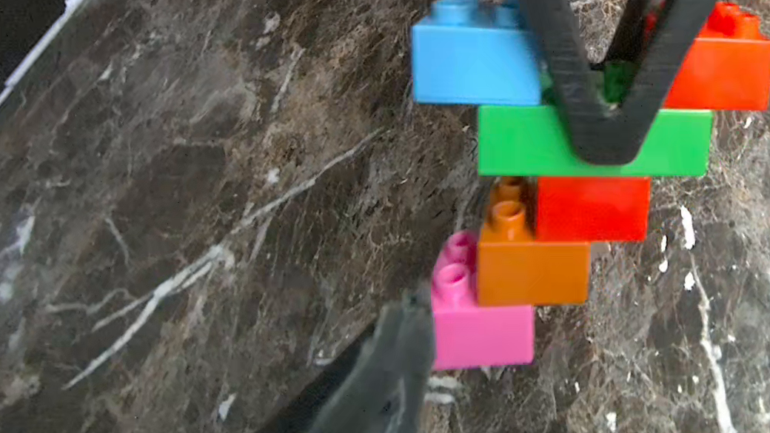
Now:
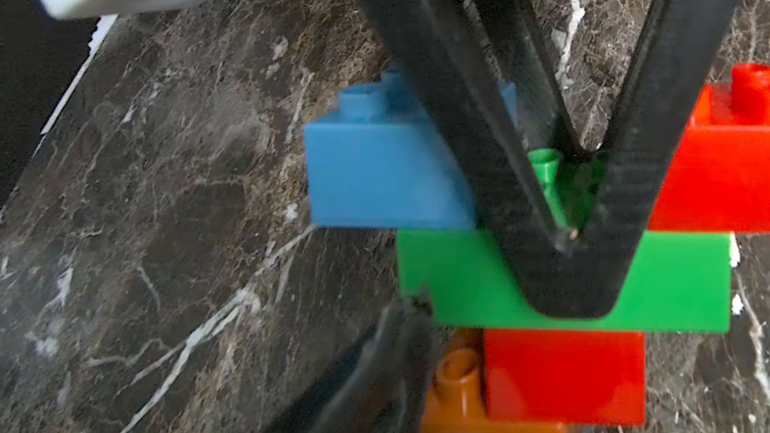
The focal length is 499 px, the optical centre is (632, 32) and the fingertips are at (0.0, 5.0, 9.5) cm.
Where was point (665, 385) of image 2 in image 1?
[621, 349]
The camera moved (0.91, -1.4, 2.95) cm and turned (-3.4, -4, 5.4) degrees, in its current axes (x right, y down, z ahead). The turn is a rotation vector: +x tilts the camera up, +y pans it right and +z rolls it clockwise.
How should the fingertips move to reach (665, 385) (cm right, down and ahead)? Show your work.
Match in image 1: (621, 349)
Lens distortion: small
Without the rotation = (621, 349) rotated by (3.4, 4, -5.4) degrees = (683, 308)
Parallax in y = 308 - 385 = -77 px
Pixels from centre = 308 - 32 = 276 px
Depth = (focal length * move down - pixels from centre * move ahead) / parallax = (499 * (-1.4) - 276 * 2.95) / (-77) = (-698.6 - 814.2) / (-77) = -1512.8 / (-77) = 19.6 cm
Right of the camera: about 1.3 cm
Down from the camera: about 13.0 cm
Offset = (right, down, depth) - fingertips = (1.3, 13.0, 19.6) - (0.0, 5.0, 9.5) = (1.3, 8.0, 10.1) cm
Between the fingers? no
